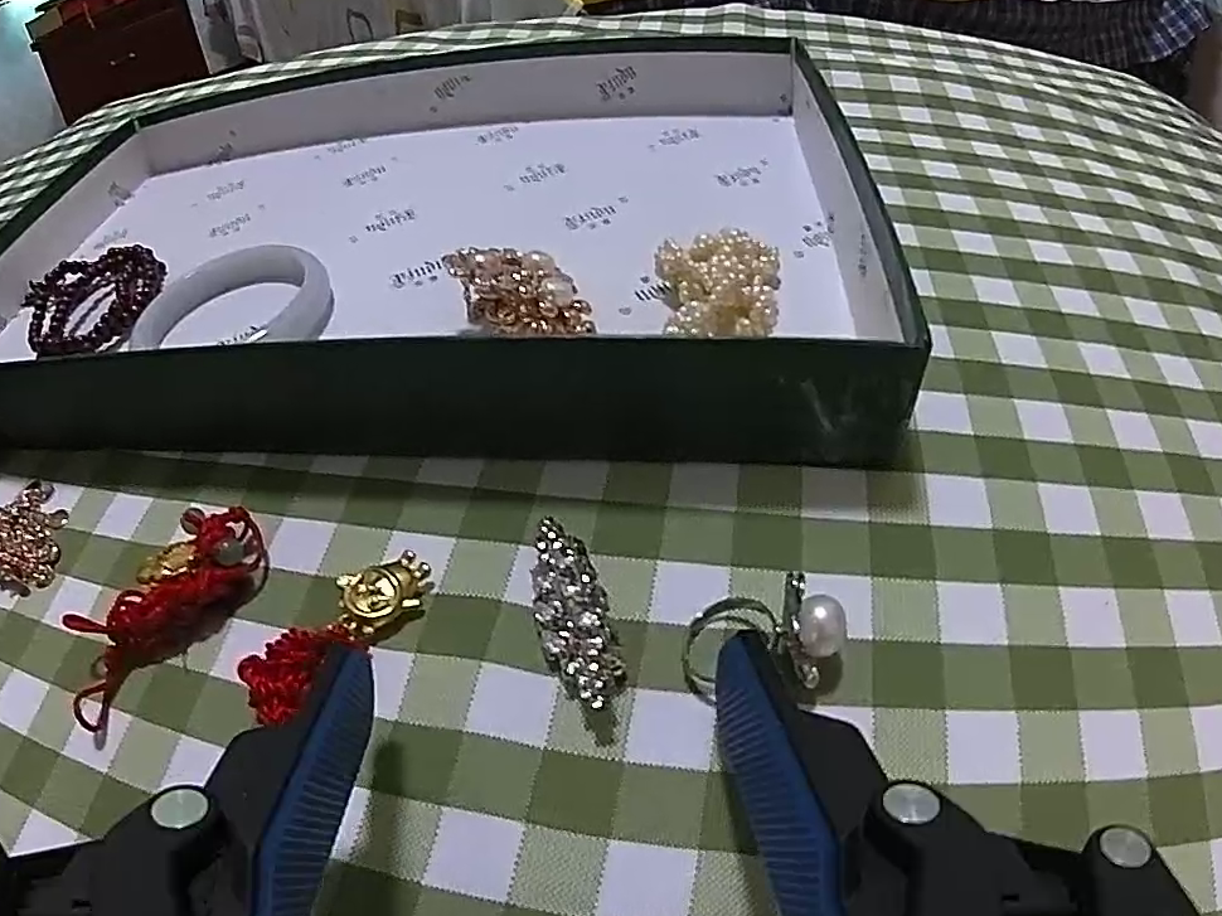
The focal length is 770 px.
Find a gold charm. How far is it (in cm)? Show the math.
Location: (387, 592)
Edge pixels: (341, 615), (428, 581)
Size in pixels = √((428 − 341)² + (615 − 581)²) = 93 px
True size ≈ 1.9 cm
Distance from the camera = focal length × true size / size in pixels = 770 × 1.9 / 93 = 15.7 cm
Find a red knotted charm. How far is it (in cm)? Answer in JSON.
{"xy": [184, 592], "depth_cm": 15.2}
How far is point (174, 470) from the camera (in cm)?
19.3
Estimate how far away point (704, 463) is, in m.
0.171
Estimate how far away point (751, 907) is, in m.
0.105
